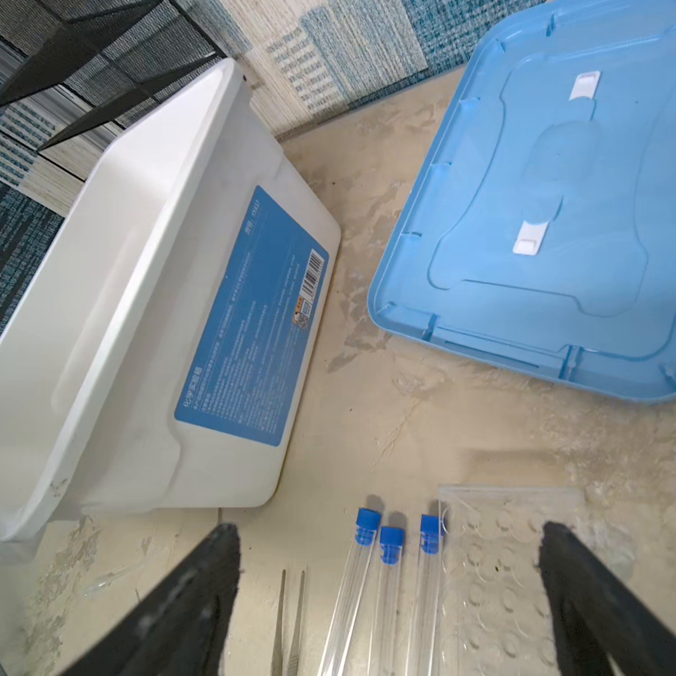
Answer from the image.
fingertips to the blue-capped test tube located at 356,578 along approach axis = 10.4 centimeters
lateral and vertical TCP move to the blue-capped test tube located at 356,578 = 2.1 centimeters to the left and 17.6 centimeters down
